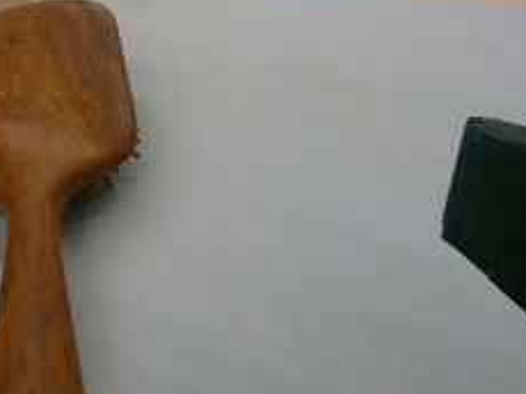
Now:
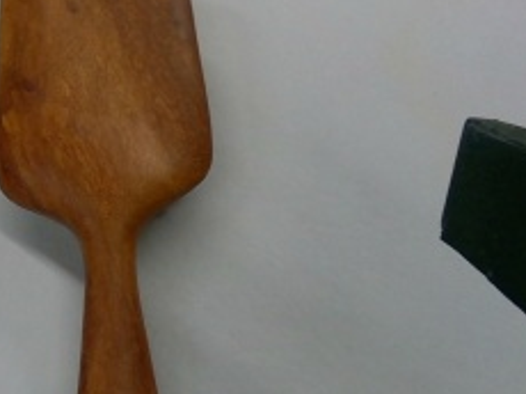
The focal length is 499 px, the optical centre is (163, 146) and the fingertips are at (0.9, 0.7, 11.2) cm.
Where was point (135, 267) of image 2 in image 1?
[60, 231]
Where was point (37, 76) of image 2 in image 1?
out of view
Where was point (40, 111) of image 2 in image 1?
out of view
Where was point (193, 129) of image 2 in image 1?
[115, 114]
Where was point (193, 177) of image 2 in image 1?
[116, 151]
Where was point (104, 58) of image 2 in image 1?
[36, 69]
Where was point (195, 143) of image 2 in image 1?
[117, 123]
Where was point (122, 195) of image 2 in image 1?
[45, 163]
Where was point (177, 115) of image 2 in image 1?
[100, 104]
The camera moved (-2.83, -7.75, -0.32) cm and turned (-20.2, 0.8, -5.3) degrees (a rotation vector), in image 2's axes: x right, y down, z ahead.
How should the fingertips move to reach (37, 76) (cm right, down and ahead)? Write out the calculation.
Match in image 1: out of view, so can't triangulate
Depth by eye ≈ 19.3 cm
Right of the camera = (x - centre x) * depth / focal length = (37 - 163) * 19.3 / 499 = -4.9 cm
Down from the camera = (y - centre y) * depth / focal length = (76 - 146) * 19.3 / 499 = -2.7 cm
Offset = (right, down, depth) - fingertips = (-4.9, -2.7, 19.3) - (0.9, 0.7, 11.2) = (-5.8, -3.4, 8.1) cm
Would the fingertips close on that exact spot? no
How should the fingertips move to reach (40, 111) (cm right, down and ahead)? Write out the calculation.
Match in image 1: out of view, so can't triangulate
Depth by eye ≈ 18.7 cm
Right of the camera = (x - centre x) * depth / focal length = (40 - 163) * 18.7 / 499 = -4.6 cm
Down from the camera = (y - centre y) * depth / focal length = (111 - 146) * 18.7 / 499 = -1.3 cm
Offset = (right, down, depth) - fingertips = (-4.6, -1.3, 18.7) - (0.9, 0.7, 11.2) = (-5.5, -2.0, 7.5) cm
Would the fingertips close on that exact spot? no
